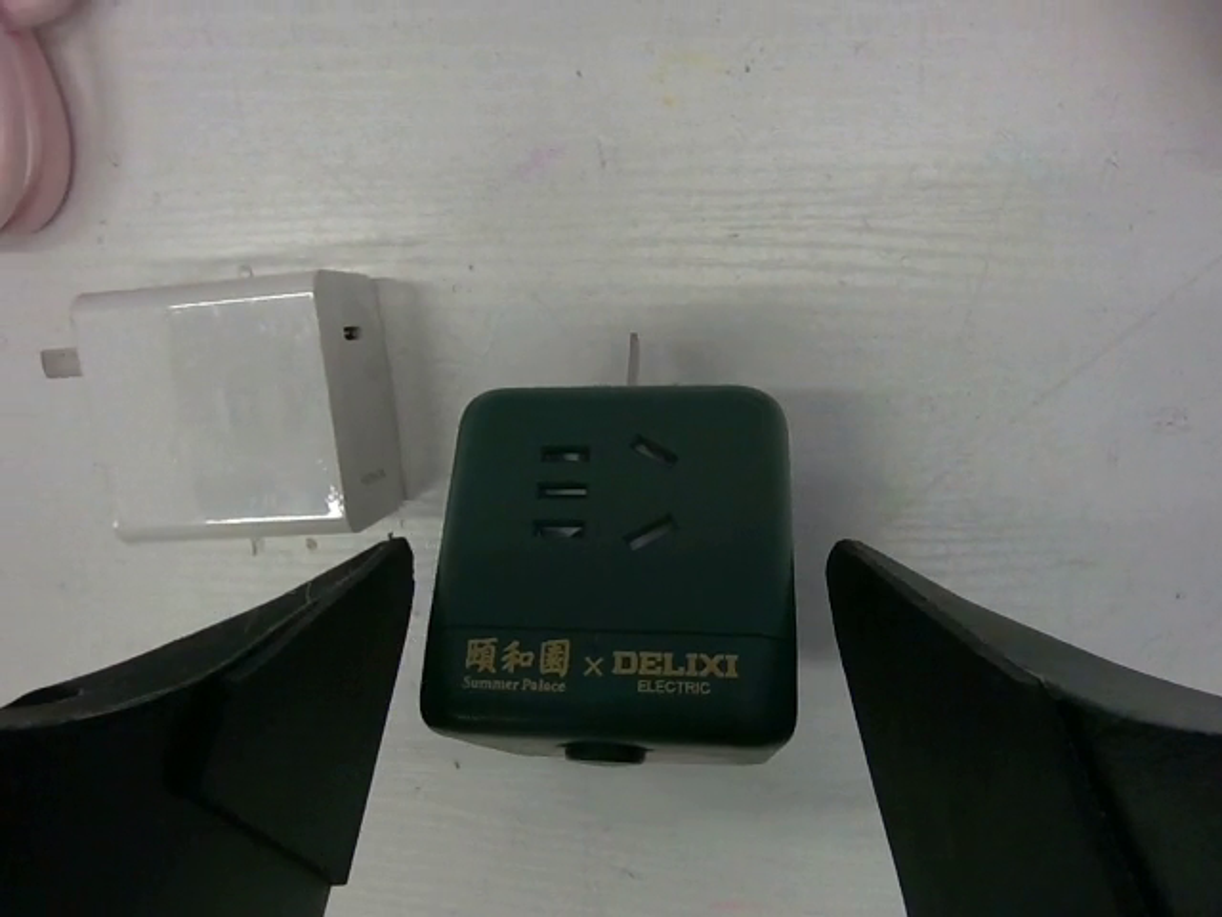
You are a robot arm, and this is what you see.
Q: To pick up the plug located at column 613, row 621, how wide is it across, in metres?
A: 0.053 metres.
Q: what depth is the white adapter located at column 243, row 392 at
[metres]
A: 0.151 metres.
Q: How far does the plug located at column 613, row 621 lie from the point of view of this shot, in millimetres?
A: 108 millimetres.
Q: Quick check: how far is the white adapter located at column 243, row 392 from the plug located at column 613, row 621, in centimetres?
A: 9.5 centimetres.
